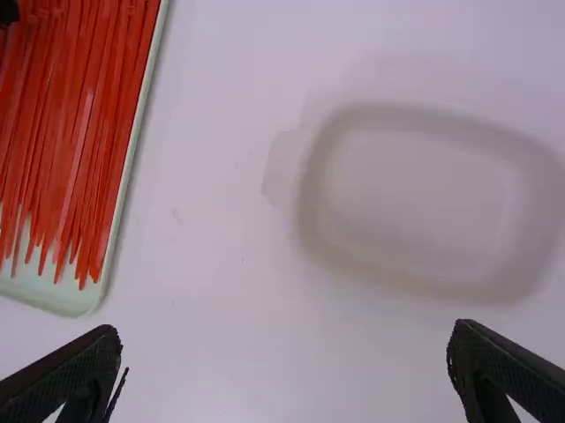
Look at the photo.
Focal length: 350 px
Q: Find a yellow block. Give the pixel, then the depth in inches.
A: I can't answer that: there isn't a yellow block in the photo.
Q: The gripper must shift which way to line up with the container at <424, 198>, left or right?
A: Right.
